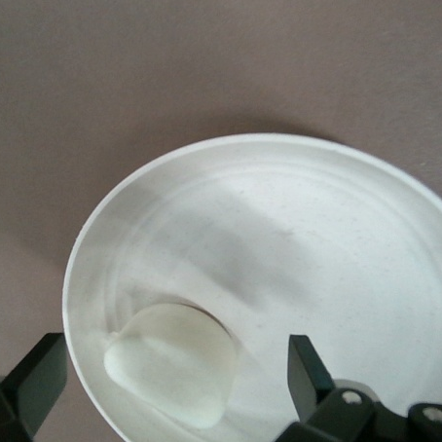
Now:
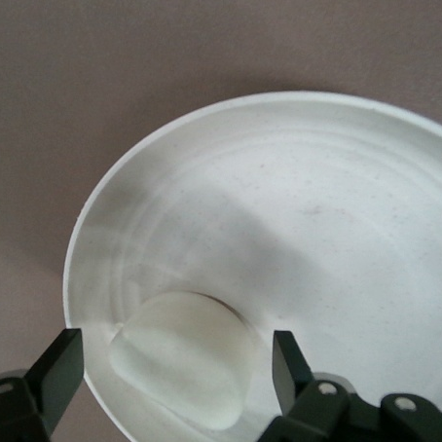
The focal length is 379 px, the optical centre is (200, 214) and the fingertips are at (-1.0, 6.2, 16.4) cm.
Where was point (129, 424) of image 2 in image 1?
[123, 424]
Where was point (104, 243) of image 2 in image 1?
[100, 260]
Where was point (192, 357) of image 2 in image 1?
[179, 363]
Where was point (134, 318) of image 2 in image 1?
[128, 328]
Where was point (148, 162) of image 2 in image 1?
[140, 188]
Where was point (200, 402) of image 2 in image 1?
[187, 404]
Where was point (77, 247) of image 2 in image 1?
[76, 264]
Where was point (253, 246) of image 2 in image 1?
[235, 263]
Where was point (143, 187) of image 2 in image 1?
[136, 210]
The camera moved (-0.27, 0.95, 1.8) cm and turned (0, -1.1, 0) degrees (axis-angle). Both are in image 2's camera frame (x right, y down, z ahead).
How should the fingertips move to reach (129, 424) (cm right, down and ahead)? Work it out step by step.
Match in image 1: (123, 424)
Lens distortion: small
With the camera's turn undone = (123, 424) rotated by (0, 1.1, 0) degrees = (131, 423)
Shift in x = 131 - 129 = 2 px, too small to triangulate
Depth by eye: about 19.3 cm
Right of the camera = (x - centre x) * depth / focal length = (129 - 200) * 19.3 / 379 = -3.6 cm
Down from the camera = (y - centre y) * depth / focal length = (424 - 214) * 19.3 / 379 = 10.7 cm
From the fingertips = (right, down, depth) - fingertips = (-3.6, 10.7, 19.3) - (-1.0, 6.2, 16.4) = (-2.6, 4.5, 2.9) cm
Between the fingers? no
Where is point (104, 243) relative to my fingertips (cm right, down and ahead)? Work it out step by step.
Match in image 1: (100, 260)
Lens distortion: small
With the camera's turn undone = (100, 260) rotated by (0, 1.1, 0) degrees = (108, 260)
Shift in y = 260 - 243 = 17 px
Pixels from centre = 260 - 214 = 46 px
Depth = (focal length * move down - pixels from centre * move ahead) / shift = (379 * 0.95 - 46 * 1.8) / 17 = (360.05 - 82.8) / 17 = 277.25 / 17 = 16.3 cm
Right of the camera = (x - centre x) * depth / focal length = (104 - 200) * 16.3 / 379 = -4.1 cm
Down from the camera = (y - centre y) * depth / focal length = (243 - 214) * 16.3 / 379 = 1.2 cm
From the fingertips = (right, down, depth) - fingertips = (-4.1, 1.2, 16.3) - (-1.0, 6.2, 16.4) = (-3.1, -5.0, -0.1) cm
Between the fingers? no
